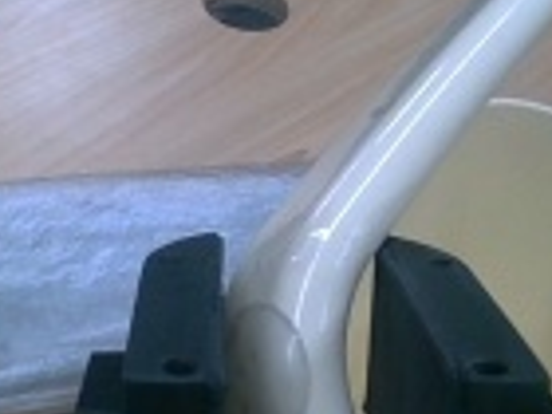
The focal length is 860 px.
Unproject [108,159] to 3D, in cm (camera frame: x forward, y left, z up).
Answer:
(39.2, 7.8, 2.2)

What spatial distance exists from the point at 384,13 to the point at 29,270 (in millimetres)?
272

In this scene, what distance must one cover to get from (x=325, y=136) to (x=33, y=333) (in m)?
0.179

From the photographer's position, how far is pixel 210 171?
38.0 cm

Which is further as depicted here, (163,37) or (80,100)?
(163,37)

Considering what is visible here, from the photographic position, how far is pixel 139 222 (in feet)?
1.196

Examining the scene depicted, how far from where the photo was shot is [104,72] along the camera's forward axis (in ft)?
1.419

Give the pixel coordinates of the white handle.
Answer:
(479, 84)

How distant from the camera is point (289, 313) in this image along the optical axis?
0.300ft

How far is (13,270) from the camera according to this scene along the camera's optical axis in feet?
1.112

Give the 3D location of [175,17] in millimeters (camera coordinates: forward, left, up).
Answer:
(475, 56, 104)

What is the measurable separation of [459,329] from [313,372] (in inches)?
0.65

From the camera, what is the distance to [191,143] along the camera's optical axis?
1.335 ft

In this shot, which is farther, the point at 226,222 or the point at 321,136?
the point at 321,136

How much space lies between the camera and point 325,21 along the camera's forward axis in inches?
19.49

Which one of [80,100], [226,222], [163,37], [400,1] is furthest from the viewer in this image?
[400,1]

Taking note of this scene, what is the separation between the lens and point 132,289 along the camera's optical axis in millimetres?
343

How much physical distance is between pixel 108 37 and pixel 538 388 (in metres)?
0.409
